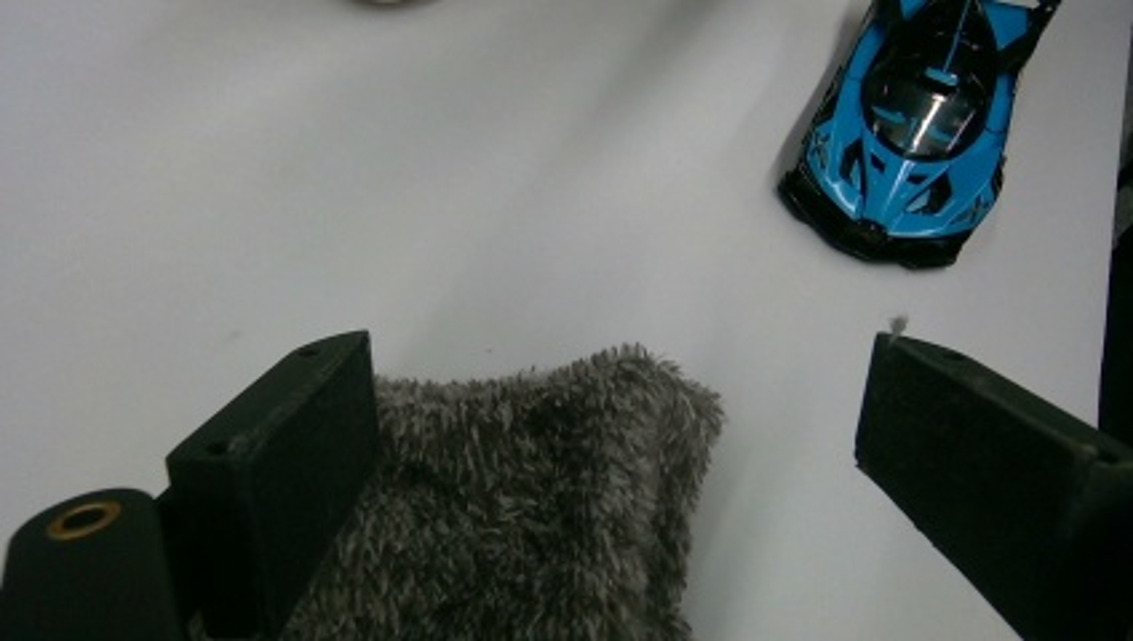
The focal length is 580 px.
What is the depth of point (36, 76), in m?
0.23
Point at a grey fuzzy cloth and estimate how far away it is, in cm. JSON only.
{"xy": [514, 540], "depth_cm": 12.8}
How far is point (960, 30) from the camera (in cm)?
21.3
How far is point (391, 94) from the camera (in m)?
0.24
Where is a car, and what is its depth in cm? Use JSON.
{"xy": [891, 185], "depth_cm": 20.0}
